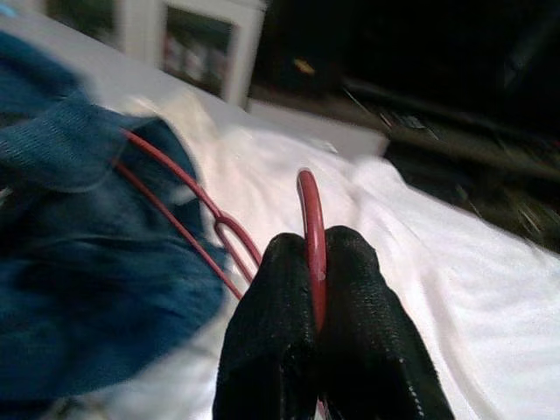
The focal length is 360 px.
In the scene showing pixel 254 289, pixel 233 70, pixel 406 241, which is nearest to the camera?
pixel 254 289

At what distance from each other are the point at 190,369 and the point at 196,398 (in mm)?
25

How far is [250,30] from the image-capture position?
1.213 metres

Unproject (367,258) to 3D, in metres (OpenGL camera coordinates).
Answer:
(0.019, -0.011, -0.076)

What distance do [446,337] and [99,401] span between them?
1.137 ft

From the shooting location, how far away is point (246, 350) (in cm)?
6.1

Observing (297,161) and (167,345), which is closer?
(167,345)

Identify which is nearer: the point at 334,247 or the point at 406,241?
the point at 334,247

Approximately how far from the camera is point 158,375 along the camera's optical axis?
0.847ft

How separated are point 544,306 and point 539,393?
172 millimetres

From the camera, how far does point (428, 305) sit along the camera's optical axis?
1.387 ft

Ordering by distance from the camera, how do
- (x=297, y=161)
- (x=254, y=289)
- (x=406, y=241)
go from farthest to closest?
(x=297, y=161) > (x=406, y=241) > (x=254, y=289)

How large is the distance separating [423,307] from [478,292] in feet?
0.395

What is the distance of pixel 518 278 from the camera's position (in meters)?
0.542

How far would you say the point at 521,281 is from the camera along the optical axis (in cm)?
54.0

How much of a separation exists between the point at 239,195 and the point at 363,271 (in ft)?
1.370

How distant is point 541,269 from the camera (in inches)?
22.84

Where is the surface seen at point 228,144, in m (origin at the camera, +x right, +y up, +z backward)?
(-0.086, 0.102, -0.587)

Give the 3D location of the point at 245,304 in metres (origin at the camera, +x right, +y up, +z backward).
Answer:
(-0.007, -0.019, -0.069)

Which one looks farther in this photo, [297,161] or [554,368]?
[297,161]

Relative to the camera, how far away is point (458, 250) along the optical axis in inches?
22.08

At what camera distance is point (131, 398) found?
24.3 centimetres

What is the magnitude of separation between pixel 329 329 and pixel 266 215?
15.70 inches
